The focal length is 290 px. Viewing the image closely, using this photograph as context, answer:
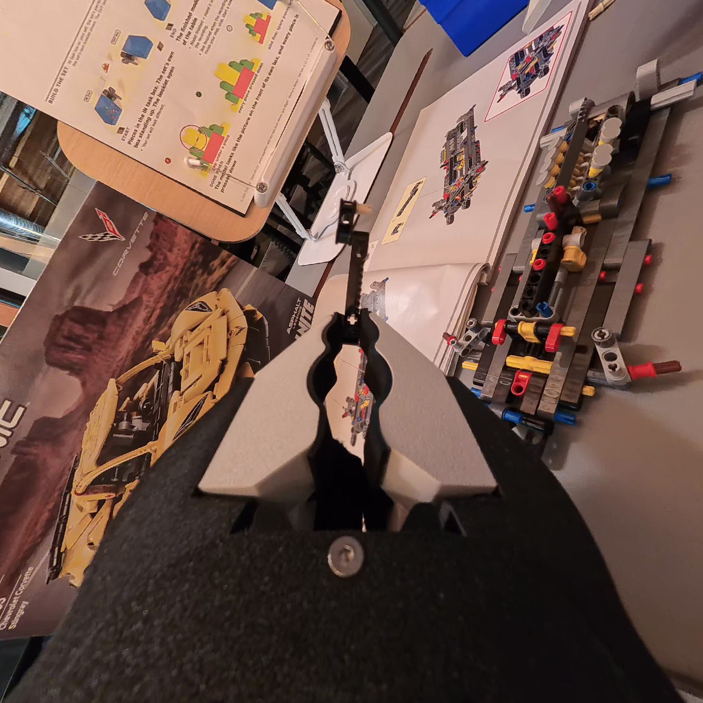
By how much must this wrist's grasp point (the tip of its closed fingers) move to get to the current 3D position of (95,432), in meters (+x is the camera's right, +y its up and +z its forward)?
(-0.231, -0.088, 0.113)

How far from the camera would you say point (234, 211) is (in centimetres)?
36.2

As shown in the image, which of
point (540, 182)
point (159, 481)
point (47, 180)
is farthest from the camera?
point (47, 180)

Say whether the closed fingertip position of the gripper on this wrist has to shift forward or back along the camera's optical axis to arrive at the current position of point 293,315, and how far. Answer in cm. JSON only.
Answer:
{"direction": "forward", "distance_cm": 23.0}

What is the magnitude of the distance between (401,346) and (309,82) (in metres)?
0.401

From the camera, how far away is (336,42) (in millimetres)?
372

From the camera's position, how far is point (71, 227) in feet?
0.860

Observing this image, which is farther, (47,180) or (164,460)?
(47,180)

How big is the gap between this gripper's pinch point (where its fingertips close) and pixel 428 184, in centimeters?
25.7

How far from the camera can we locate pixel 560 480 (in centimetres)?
14.6

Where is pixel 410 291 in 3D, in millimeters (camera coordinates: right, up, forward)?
(51, 53, 258)

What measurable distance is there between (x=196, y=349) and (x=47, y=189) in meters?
5.196

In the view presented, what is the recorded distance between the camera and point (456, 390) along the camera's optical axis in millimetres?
91

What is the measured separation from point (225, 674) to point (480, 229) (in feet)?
0.899

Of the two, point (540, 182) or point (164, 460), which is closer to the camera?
point (164, 460)

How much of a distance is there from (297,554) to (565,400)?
0.154 metres

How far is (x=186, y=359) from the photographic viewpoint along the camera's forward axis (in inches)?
12.18

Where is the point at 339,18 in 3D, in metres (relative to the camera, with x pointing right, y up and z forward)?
(-0.014, 0.416, 0.368)

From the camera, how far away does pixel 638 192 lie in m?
0.159

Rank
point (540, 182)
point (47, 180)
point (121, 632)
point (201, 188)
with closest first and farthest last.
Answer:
1. point (121, 632)
2. point (540, 182)
3. point (201, 188)
4. point (47, 180)

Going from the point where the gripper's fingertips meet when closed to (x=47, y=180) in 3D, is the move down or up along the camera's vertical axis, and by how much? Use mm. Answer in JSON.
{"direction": "up", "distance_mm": 2054}

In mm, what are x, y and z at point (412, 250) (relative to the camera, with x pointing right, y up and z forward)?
(61, 101, 294)

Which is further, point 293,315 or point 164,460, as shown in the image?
point 293,315

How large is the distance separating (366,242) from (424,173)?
0.869 ft

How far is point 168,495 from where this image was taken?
0.062m

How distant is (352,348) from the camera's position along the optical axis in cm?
30.6

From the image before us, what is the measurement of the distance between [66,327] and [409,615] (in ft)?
1.116
